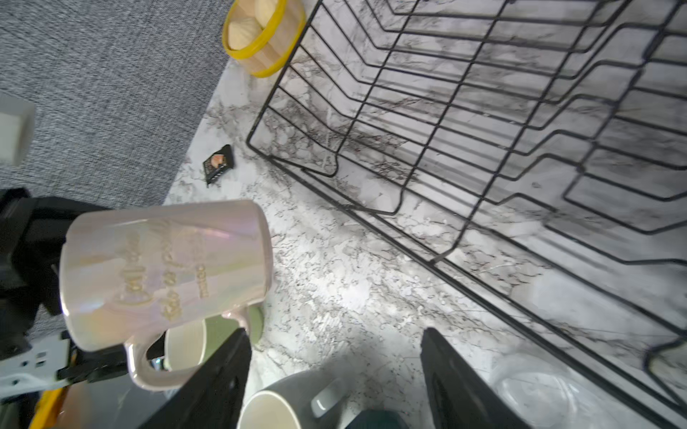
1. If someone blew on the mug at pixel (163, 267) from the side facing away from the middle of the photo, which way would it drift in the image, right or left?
right
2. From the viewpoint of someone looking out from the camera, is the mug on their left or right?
left
